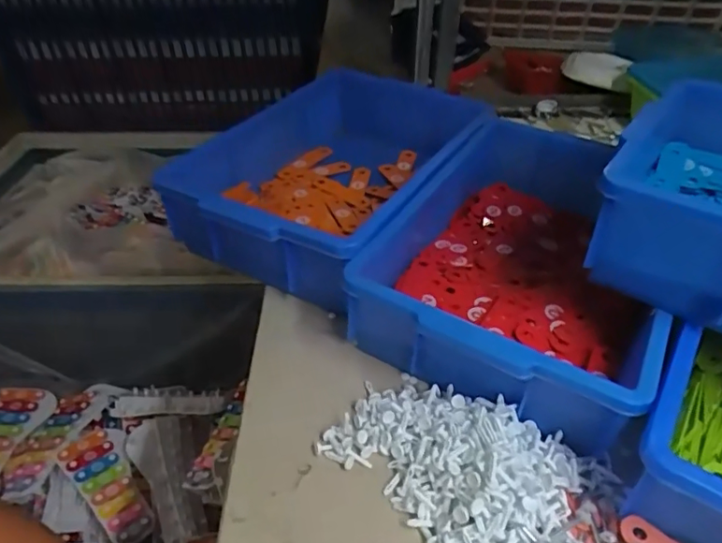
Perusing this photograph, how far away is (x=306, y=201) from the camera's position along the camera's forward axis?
25.94 inches

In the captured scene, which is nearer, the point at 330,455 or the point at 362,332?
the point at 330,455

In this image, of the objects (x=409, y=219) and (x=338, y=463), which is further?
(x=409, y=219)

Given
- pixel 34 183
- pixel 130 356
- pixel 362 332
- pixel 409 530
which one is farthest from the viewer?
pixel 34 183

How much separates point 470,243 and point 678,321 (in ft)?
0.75

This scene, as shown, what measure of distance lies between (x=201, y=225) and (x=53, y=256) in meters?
0.68

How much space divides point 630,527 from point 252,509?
260mm

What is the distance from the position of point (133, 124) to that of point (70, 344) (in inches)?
22.32

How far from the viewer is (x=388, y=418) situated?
1.393 feet

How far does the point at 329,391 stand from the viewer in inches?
18.29

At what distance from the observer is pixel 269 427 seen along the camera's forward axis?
44.1cm

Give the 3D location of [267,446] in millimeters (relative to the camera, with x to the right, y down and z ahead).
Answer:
(-75, 139, 427)

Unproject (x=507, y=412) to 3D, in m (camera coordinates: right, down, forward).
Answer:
(0.114, 0.110, 0.415)

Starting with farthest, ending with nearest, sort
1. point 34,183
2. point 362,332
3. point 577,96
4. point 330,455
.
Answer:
point 34,183 → point 577,96 → point 362,332 → point 330,455

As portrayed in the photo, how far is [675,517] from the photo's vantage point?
0.35 metres

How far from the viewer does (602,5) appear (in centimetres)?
113.1

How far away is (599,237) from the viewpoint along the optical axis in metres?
0.41

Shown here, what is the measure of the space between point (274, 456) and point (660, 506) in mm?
272

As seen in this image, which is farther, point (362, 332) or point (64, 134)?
point (64, 134)

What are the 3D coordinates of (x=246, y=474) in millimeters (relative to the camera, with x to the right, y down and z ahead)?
(-86, 153, 403)

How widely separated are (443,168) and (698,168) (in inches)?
9.44

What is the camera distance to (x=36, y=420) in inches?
40.71

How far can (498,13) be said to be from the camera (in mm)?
1186
